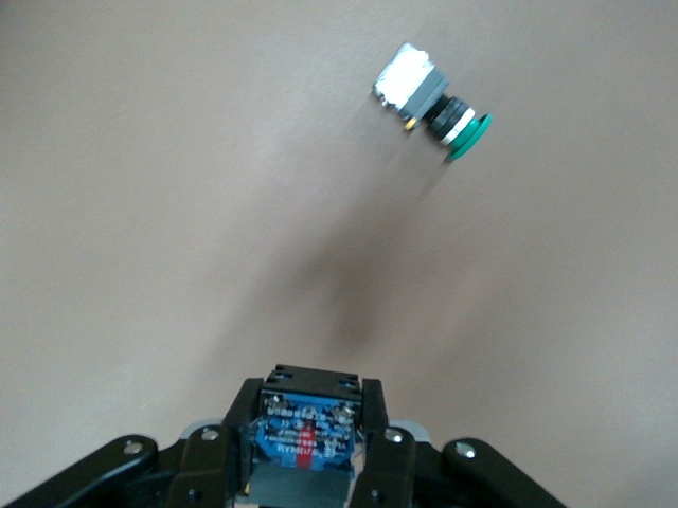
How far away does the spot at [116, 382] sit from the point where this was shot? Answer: 34 centimeters.
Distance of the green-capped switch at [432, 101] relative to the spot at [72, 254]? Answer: 29 centimeters.
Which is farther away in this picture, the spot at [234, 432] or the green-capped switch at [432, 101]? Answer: The green-capped switch at [432, 101].
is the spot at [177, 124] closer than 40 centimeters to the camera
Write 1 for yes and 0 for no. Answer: 1
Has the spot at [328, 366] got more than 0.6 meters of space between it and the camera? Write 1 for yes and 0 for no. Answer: 0
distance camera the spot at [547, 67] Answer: 29 centimeters.
